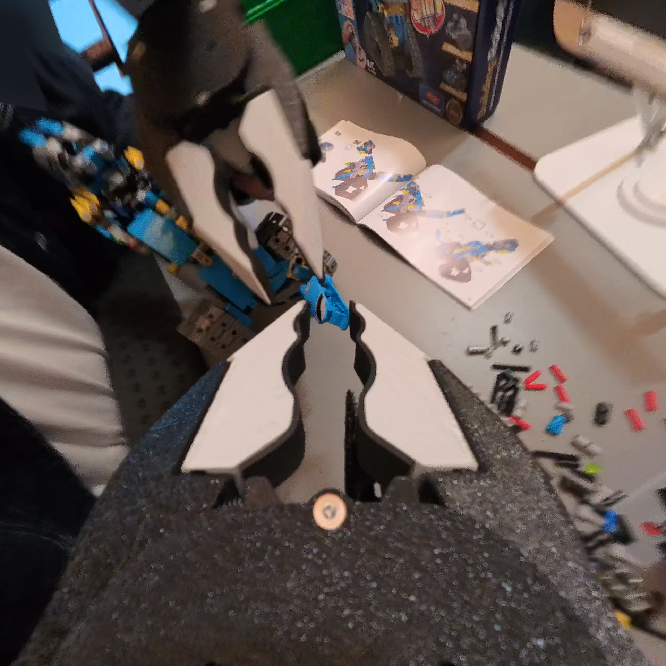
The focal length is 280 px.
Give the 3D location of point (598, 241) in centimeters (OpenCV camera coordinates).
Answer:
(27.8, -9.6, 29.3)

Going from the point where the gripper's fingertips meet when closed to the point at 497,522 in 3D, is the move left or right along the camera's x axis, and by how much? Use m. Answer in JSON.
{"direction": "right", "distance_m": 0.032}

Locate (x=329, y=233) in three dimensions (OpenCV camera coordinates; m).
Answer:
(-0.005, -0.134, 0.376)

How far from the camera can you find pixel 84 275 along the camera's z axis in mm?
372

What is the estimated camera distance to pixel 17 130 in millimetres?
248

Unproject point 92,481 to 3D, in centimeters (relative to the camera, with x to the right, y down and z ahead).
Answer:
(-23.5, 14.5, 27.2)

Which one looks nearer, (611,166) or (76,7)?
(611,166)

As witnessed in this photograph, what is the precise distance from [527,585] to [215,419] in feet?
0.230

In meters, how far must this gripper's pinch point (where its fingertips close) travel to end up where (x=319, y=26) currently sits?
0.636

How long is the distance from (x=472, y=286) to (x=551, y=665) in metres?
0.306

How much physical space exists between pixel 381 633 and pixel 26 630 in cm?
30.0

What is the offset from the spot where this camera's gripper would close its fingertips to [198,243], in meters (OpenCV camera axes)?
(-0.109, -0.058, 0.076)

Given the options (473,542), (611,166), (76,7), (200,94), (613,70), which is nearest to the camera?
(473,542)

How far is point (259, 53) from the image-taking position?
0.482 feet

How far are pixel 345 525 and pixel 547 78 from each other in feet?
2.018

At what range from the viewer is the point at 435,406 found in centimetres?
7.8

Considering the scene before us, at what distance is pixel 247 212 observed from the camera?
422 mm

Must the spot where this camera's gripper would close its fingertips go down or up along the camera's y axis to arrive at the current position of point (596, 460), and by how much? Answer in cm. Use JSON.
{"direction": "down", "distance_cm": 11.7}

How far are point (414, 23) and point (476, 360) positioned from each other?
43.0cm

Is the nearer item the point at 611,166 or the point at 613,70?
the point at 613,70

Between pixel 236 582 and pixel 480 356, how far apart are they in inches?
11.03

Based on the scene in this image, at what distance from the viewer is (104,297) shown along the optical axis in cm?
38.0

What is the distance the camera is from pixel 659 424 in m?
0.223

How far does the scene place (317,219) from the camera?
0.523 ft

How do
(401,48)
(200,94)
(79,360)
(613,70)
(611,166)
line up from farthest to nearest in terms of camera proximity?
(401,48), (611,166), (79,360), (613,70), (200,94)

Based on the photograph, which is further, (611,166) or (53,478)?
(611,166)

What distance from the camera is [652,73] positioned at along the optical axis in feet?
0.632
